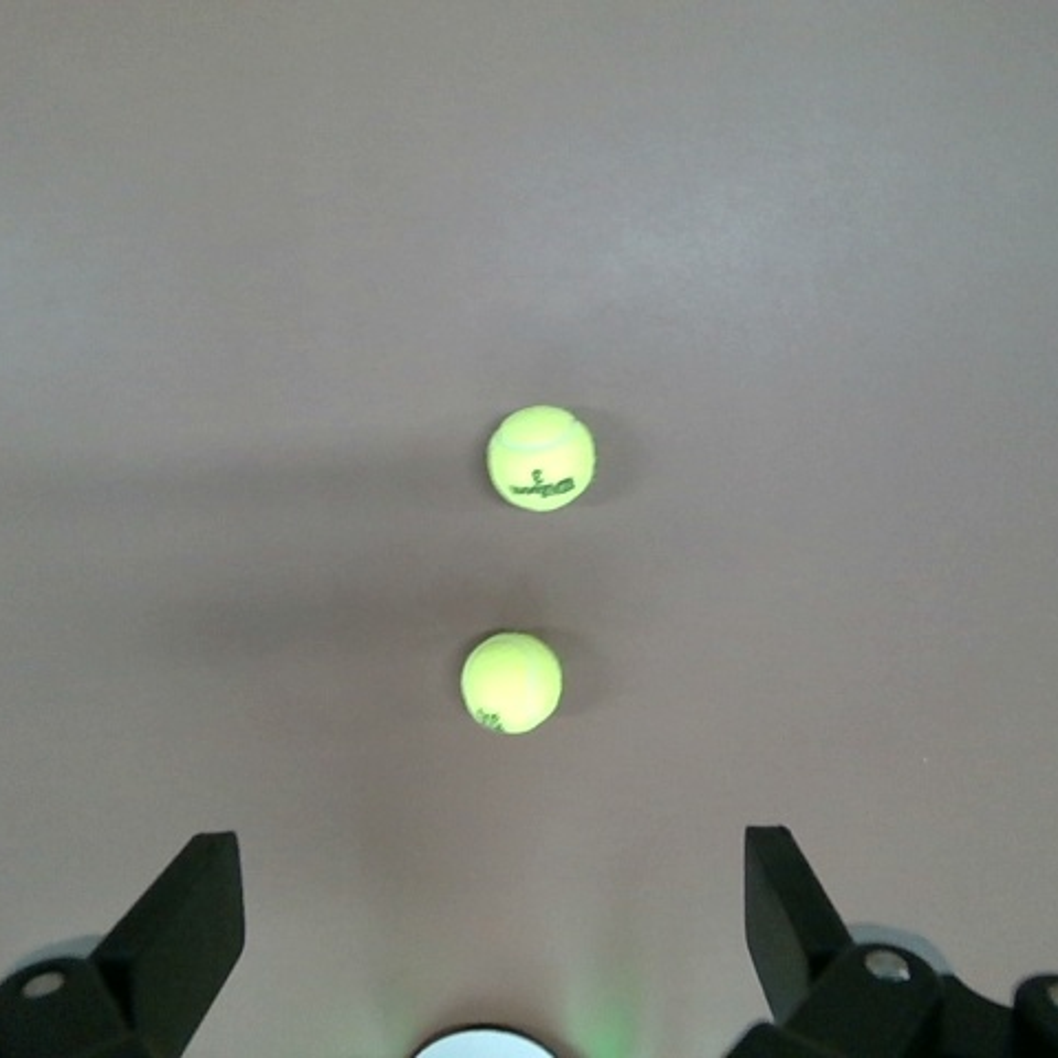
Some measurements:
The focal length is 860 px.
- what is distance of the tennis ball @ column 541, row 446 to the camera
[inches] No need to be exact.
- The camera is 21 inches from the tennis ball @ column 541, row 446.
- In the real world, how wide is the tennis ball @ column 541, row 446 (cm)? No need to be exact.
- It's about 7 centimetres across.
